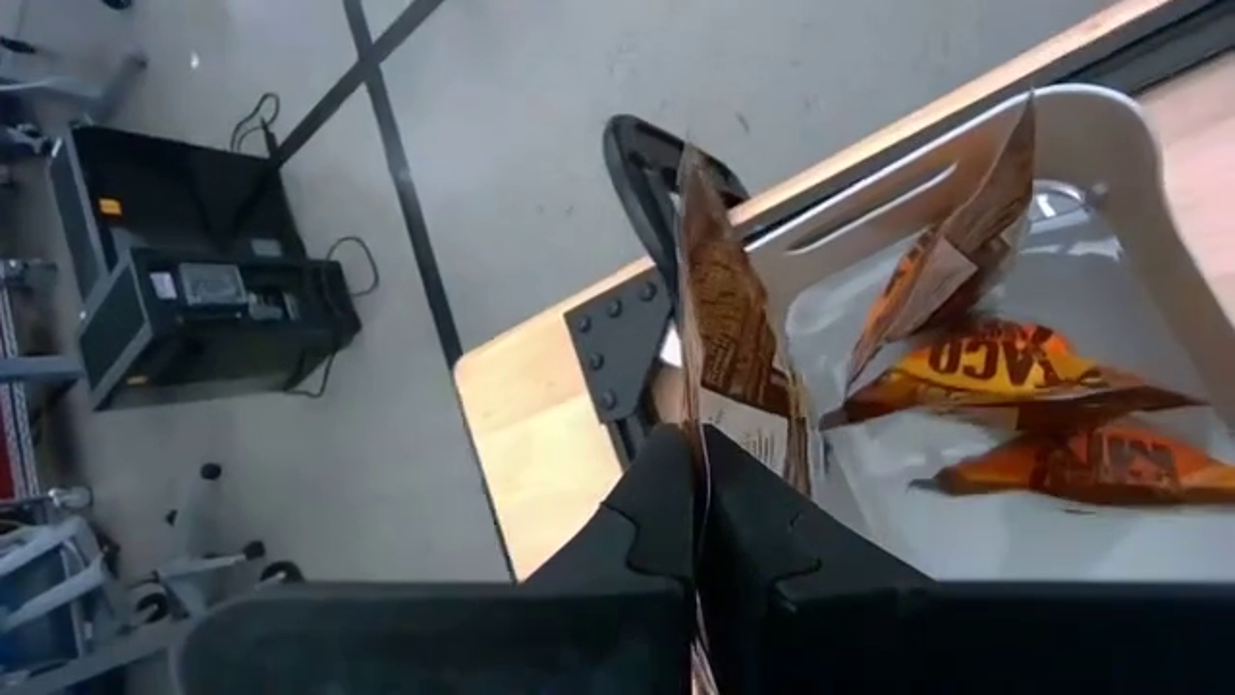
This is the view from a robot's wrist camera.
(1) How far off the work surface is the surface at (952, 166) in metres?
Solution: ~0.063 metres
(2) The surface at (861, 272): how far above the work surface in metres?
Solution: ~0.017 metres
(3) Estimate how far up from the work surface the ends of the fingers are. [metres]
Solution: ~0.178 metres
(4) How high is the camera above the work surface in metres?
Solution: ~0.274 metres
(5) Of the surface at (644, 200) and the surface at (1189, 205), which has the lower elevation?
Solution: the surface at (1189, 205)
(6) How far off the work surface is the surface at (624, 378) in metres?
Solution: ~0.025 metres
